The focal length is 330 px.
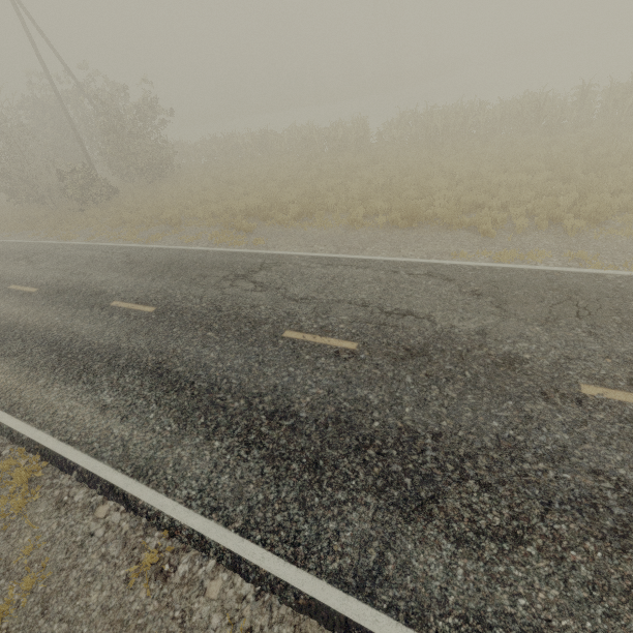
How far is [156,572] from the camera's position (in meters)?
4.15

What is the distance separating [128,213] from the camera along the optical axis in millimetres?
16626

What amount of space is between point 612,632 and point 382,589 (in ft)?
6.69

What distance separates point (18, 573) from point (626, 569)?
726 cm

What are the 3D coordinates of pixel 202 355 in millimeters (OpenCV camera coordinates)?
(-2421, 823, 6986)

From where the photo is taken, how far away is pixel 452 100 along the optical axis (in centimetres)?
3095

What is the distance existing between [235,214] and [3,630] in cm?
1397

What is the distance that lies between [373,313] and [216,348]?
11.3 ft

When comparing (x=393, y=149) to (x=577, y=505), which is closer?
(x=577, y=505)

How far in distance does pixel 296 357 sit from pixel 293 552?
126 inches

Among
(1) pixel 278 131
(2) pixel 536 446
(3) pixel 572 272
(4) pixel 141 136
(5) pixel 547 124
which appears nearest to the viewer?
(2) pixel 536 446

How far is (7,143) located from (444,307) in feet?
88.4

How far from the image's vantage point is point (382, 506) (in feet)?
13.5

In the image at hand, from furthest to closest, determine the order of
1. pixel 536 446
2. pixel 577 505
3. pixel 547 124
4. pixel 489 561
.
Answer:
pixel 547 124 → pixel 536 446 → pixel 577 505 → pixel 489 561

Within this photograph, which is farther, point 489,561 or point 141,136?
point 141,136

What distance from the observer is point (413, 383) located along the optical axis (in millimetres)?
5440

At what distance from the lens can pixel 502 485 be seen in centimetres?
403

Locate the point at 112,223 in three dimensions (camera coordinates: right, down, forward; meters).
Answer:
(-10.11, -4.57, 16.37)

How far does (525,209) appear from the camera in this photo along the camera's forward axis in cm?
1061

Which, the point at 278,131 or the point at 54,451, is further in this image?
the point at 278,131
